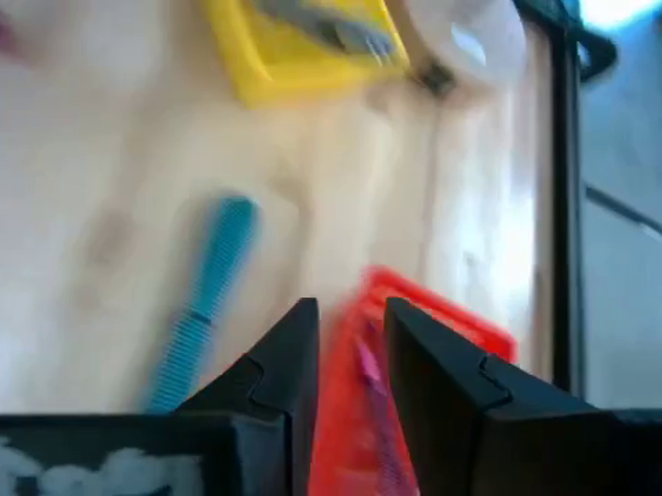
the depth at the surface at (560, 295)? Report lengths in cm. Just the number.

38.7

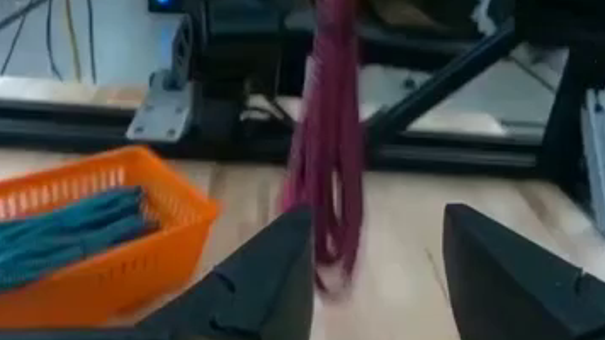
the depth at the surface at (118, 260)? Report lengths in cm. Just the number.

32.6

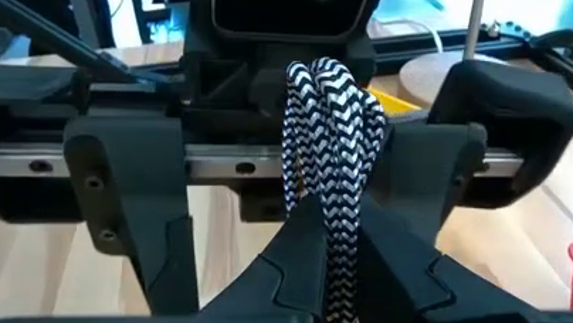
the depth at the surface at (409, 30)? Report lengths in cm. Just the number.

63.8

